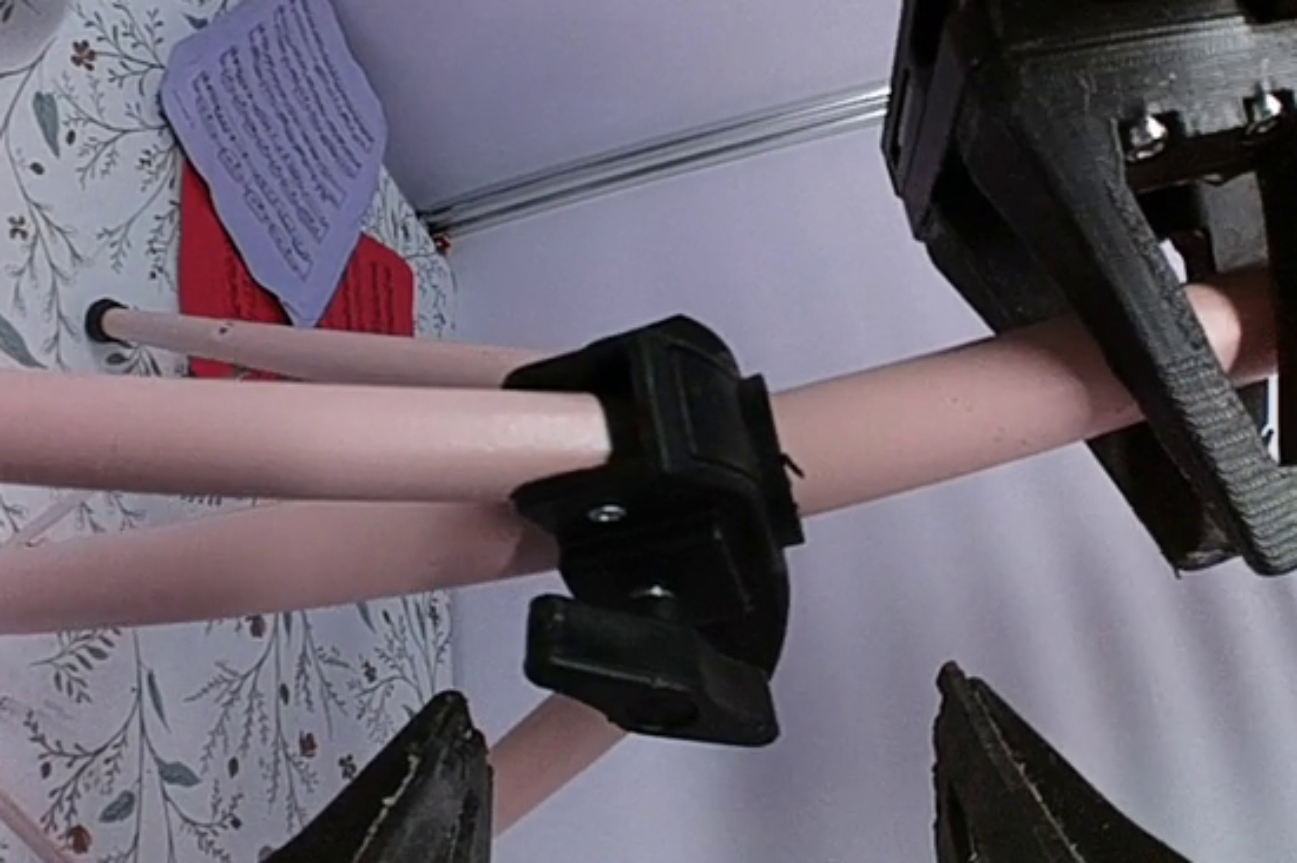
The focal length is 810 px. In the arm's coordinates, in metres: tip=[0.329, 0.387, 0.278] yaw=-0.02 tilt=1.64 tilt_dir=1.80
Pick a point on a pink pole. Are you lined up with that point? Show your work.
Pink pole: at (31, 427)
Going straight down, the gripper lands at: (709, 727)
Gap right in the picture ≈ -0.063 m
Gap up in the picture ≈ -0.023 m, after correcting for the viewing angle (in raw pixels, the point is above the landing spot)
Picture right, in the arm's axes = (cos(yaw), sin(yaw)) = (cos(-0.02), sin(-0.02)) = (1.000, -0.020)
Picture up, in the arm's axes = (-sin(yaw), cos(yaw)) = (0.020, 1.000)
Move = gap right × picture right + gap up × picture up = -0.063 × (1.000, -0.020) + (-0.023) × (0.020, 1.000) = (-0.063, -0.022) m
New position = tip + move = (0.329, 0.387) + (-0.063, -0.022) = (0.266, 0.365) m
Length of the move = √((-0.063)² + (-0.022)²) = 0.067 m
Lined up (within 0.02 m)? 0.067 ≥ 0.02, so no
